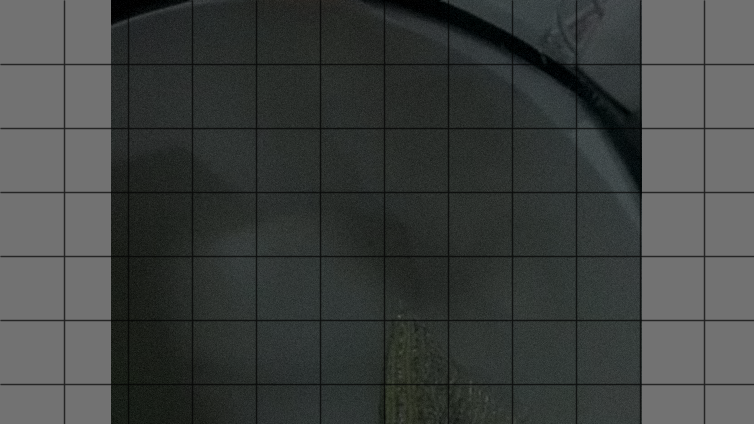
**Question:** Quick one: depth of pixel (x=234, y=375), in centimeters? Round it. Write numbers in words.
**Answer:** ten centimetres

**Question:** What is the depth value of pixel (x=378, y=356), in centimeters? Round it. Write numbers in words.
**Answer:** twelve centimetres

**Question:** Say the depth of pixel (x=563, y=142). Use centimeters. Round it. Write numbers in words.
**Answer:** thirteen centimetres

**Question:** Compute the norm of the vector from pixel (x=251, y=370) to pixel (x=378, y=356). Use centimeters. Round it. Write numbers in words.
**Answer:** six centimetres

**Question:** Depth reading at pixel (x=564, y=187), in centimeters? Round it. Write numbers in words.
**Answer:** twelve centimetres

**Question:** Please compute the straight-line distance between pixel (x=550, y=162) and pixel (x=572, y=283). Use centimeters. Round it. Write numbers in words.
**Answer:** seven centimetres

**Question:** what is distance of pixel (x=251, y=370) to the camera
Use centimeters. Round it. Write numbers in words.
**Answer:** eleven centimetres

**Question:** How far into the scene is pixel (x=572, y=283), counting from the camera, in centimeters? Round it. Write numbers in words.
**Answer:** eleven centimetres

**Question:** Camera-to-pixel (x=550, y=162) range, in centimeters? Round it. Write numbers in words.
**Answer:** thirteen centimetres

